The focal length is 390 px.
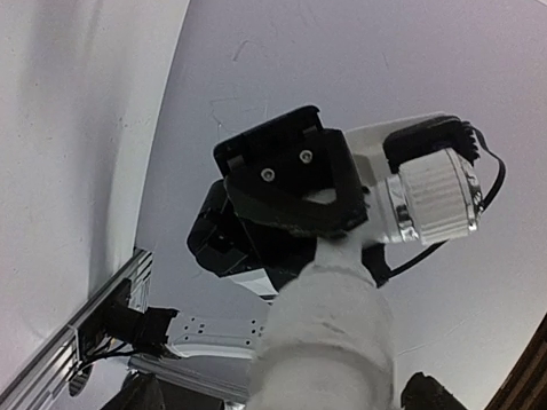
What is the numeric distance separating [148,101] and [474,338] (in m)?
0.856

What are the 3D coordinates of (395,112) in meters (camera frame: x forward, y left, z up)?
(0.681, -0.224, 0.170)

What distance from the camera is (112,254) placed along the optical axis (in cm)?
64.9

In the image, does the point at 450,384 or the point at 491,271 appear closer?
the point at 491,271

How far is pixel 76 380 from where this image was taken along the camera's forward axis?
54.7 centimetres

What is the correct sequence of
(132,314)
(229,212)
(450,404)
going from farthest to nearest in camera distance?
(132,314)
(229,212)
(450,404)

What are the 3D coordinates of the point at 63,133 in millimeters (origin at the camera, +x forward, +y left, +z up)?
(390, 236, 79)

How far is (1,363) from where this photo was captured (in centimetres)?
35.1

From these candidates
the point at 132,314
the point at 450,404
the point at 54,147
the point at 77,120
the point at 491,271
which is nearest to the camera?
the point at 450,404

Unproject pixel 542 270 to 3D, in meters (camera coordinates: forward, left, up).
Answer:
(0.734, -0.613, -0.154)

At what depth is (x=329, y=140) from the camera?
0.643ft

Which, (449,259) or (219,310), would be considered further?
(219,310)

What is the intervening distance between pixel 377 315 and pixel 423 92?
2.137 feet

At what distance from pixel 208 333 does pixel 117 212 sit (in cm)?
25.3

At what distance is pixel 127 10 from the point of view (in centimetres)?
43.2

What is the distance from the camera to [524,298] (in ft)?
2.482

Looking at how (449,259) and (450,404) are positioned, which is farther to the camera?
(449,259)

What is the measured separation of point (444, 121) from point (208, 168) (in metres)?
0.580

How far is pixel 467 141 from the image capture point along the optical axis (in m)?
0.205

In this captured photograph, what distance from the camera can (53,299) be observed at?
46.2cm

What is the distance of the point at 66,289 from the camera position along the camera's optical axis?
0.498 m

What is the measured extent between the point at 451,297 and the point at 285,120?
717mm
